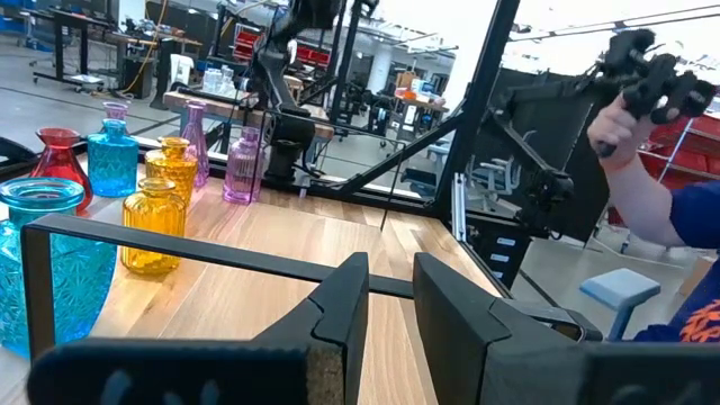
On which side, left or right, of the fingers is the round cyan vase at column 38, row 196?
For alignment with the round cyan vase at column 38, row 196, the direction of travel is left.
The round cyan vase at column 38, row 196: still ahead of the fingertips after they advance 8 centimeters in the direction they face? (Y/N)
Y
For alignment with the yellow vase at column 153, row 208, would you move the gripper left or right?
To bring the tool in line with the yellow vase at column 153, row 208, nudge it left.
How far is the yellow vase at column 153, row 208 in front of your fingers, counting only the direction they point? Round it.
The approach-axis offset between the TCP and the yellow vase at column 153, row 208 is 0.25 meters.
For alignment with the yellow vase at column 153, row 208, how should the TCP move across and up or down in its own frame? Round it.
To center the yellow vase at column 153, row 208 on the tool axis, the gripper moves 0.23 meters to the left and 0.08 meters down.
